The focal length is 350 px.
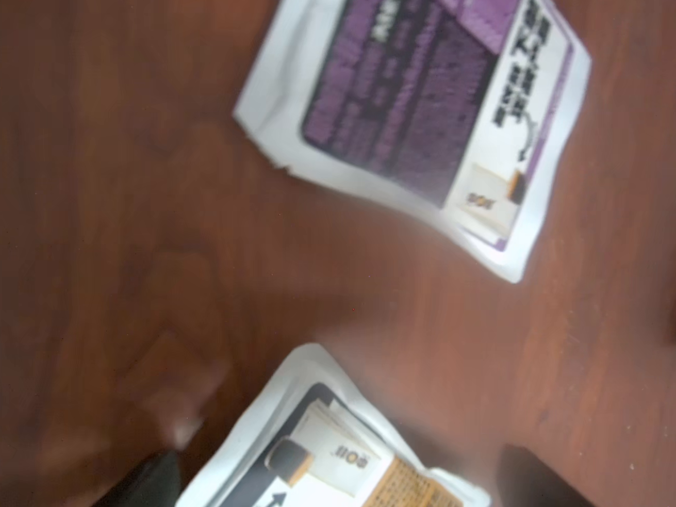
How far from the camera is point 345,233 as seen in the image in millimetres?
115

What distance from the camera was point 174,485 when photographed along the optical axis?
9.0 cm

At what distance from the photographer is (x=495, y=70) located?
11.4 centimetres

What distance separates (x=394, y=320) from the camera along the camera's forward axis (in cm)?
12.9

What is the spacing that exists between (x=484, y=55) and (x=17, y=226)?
134mm

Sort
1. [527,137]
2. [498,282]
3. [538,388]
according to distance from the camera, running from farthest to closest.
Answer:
[538,388] > [498,282] > [527,137]

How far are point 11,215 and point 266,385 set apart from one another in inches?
2.95

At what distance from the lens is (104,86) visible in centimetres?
8.3

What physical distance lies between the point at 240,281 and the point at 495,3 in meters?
0.11

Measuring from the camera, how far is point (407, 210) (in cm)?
10.9

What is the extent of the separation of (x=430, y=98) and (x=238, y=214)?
0.07 metres

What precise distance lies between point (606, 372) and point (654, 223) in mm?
87

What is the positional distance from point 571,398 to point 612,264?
73 mm

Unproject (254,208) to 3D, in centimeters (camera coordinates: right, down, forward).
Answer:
(-2.4, -1.2, 10.2)

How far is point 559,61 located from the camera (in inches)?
5.11

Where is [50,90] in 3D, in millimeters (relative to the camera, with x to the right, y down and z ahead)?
(-64, -34, 79)

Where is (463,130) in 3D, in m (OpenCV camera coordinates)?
(0.040, -0.037, 0.112)

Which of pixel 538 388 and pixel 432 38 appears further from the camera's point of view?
pixel 538 388

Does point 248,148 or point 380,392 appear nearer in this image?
point 248,148

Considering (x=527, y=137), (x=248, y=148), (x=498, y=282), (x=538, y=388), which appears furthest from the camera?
(x=538, y=388)

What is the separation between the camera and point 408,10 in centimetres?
9.8

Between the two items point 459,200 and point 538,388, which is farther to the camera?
point 538,388

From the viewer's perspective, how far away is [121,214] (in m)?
0.09
